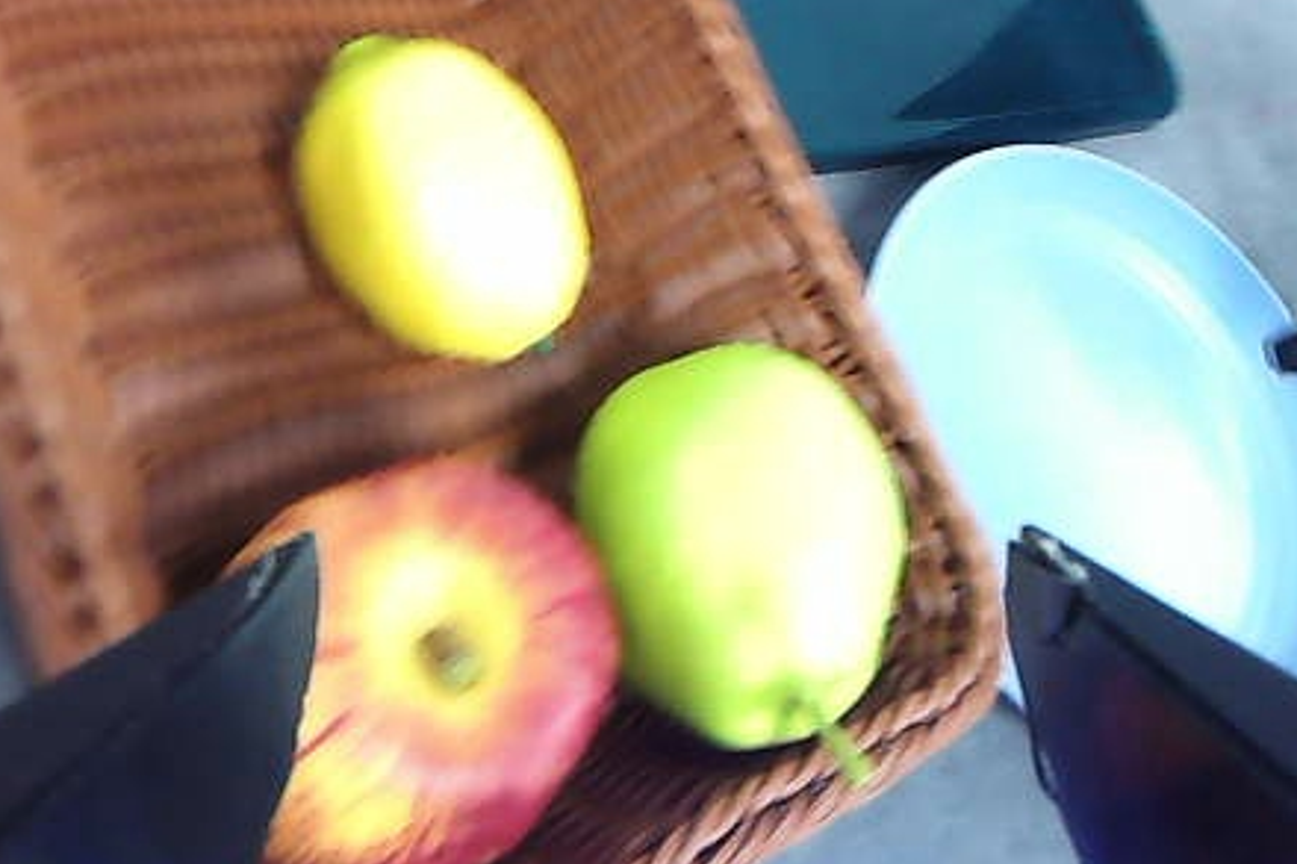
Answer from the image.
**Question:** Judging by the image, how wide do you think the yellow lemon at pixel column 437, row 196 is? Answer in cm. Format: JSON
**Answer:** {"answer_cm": 7.5}

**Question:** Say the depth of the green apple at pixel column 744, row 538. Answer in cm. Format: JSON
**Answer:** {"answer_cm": 26.2}

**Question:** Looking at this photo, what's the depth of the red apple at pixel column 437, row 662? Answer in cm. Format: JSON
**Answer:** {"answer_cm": 22.8}

